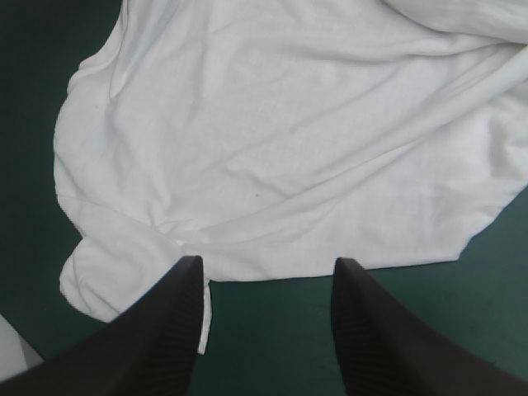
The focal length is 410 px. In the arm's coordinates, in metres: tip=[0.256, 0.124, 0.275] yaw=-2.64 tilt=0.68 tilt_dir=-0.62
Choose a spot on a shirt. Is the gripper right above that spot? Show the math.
Shirt: pixel (289, 148)
Spot straight below the gripper: (348, 284)
Error right in the image: about -0.047 m
Error up in the image: about 0.110 m
Image right, in the arm's axes = (cos(yaw), sin(yaw)) = (cos(-2.64), sin(-2.64)) = (-0.877, -0.481)
Image up, in the arm's axes = (-sin(yaw), cos(yaw)) = (0.481, -0.877)
Move = error right * image right + error up * image up = -0.047 * (-0.877, -0.481) + 0.110 * (0.481, -0.877) = (0.094, -0.074) m
Goal = tip + move = (0.256, 0.124) + (0.094, -0.074) = (0.350, 0.050) m
Distance to move = sqrt(0.094^2 + (-0.074)^2) = 0.120 m
Lined up (within 0.02 m)? 0.120 >= 0.02, so no
